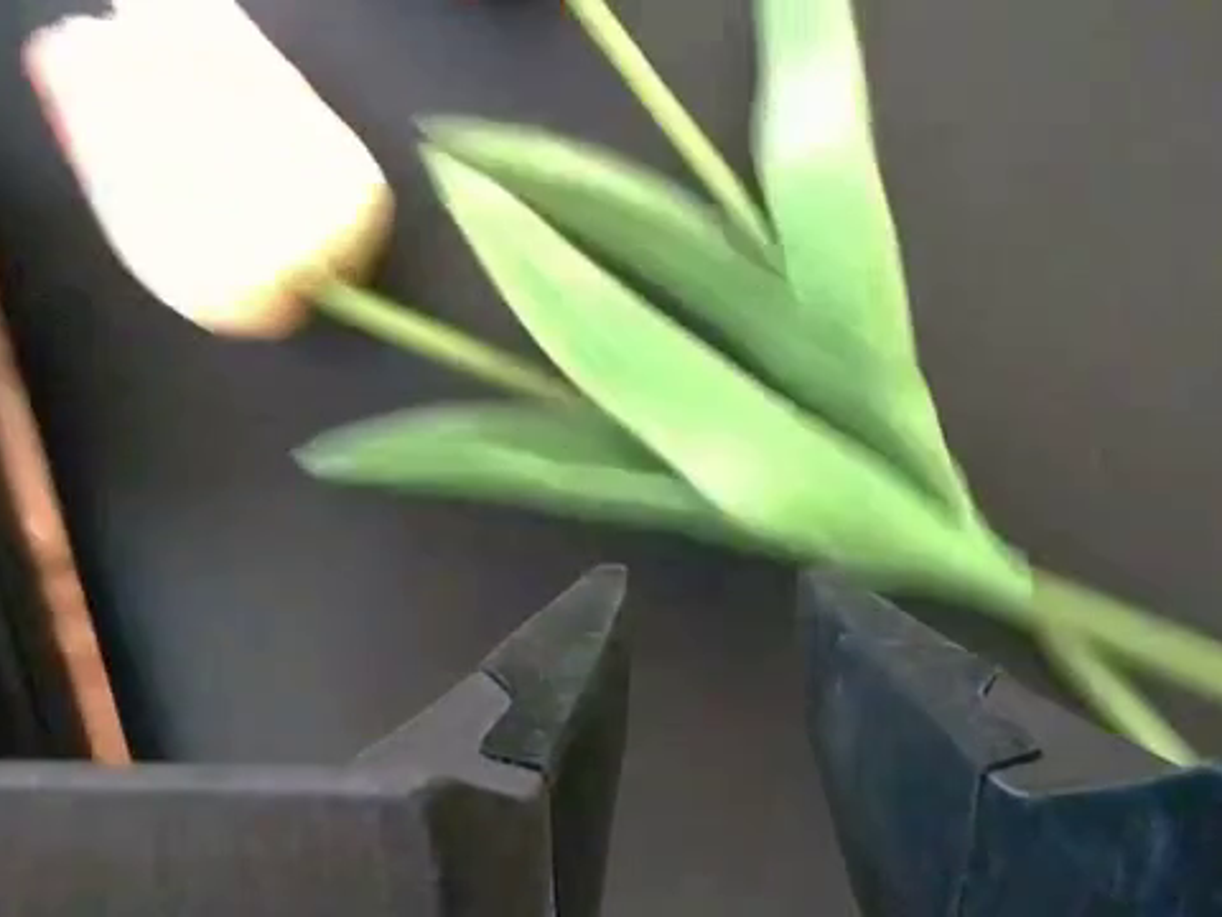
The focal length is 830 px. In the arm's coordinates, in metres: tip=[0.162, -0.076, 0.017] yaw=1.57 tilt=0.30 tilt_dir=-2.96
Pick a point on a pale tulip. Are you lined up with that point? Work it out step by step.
Pale tulip: at (210, 154)
Going straight down, the gripper lands at: (717, 566)
Error right in the picture ≈ -0.076 m
Error up in the picture ≈ 0.066 m
Picture right, in the arm's axes = (cos(yaw), sin(yaw)) = (cos(1.57), sin(1.57)) = (0.001, 1.000)
Picture up, in the arm's axes = (-sin(yaw), cos(yaw)) = (-1.000, 0.001)
Move = error right * picture right + error up * picture up = -0.076 * (0.001, 1.000) + 0.066 * (-1.000, 0.001) = (-0.066, -0.076) m
Goal = tip + move = (0.162, -0.076) + (-0.066, -0.076) = (0.096, -0.152) m
Distance to move = sqrt((-0.066)^2 + (-0.076)^2) = 0.101 m
Lined up (within 0.02 m)? 0.101 >= 0.02, so no
